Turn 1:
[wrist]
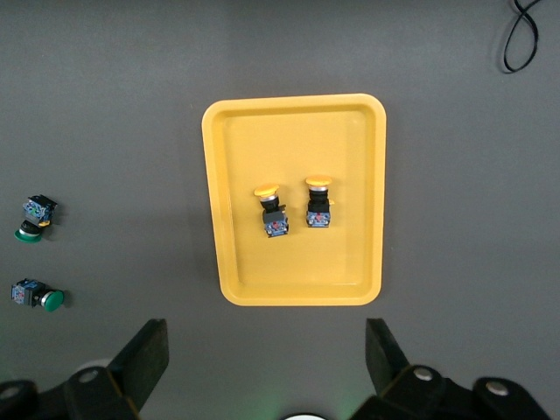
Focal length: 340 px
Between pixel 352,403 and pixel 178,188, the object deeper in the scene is pixel 352,403.
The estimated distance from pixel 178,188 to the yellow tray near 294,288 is 0.259 m.
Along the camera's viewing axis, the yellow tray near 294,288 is 0.587 m out.
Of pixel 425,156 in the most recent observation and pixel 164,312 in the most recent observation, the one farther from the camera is pixel 164,312 in the most recent observation.
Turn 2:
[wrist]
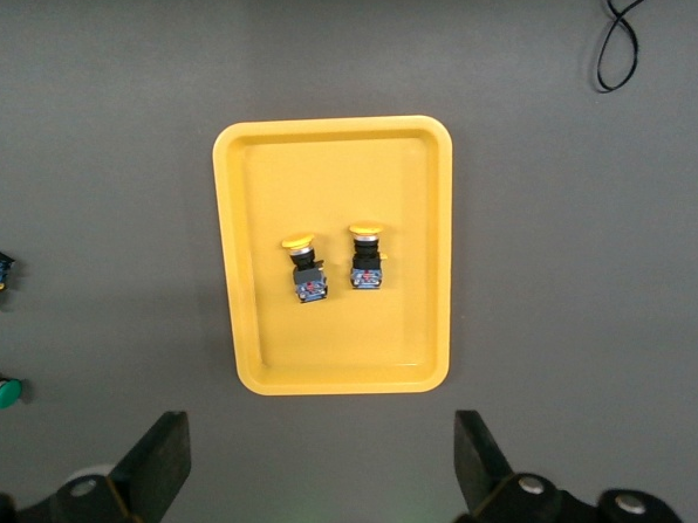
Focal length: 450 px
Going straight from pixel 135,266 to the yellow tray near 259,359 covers 0.198 m.
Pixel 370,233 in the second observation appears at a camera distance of 0.518 m.
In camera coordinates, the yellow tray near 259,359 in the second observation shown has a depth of 0.588 m.
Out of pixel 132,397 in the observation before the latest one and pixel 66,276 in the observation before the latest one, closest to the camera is pixel 132,397 in the observation before the latest one.
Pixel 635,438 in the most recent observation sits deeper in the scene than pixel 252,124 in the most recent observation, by 0.110 m.
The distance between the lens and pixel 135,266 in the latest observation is 0.570 m.
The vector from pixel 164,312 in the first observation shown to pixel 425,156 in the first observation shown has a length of 0.528 m.
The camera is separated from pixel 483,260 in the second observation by 0.554 m.
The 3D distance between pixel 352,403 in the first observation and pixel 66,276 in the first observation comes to 0.596 m.
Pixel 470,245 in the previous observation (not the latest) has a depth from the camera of 0.543 m.
